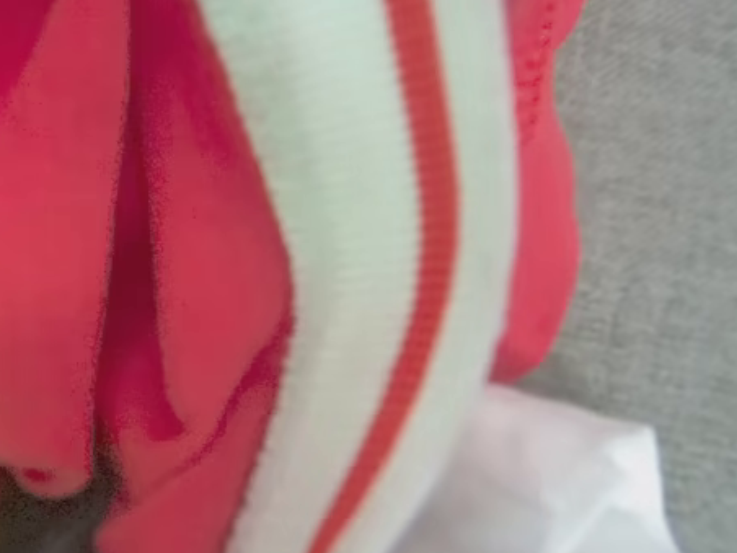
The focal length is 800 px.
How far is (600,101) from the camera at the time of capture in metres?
0.114

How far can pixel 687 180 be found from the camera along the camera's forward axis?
0.116 metres

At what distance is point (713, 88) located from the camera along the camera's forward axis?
11.9cm

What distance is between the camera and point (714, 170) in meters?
0.118

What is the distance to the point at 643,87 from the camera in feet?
0.382
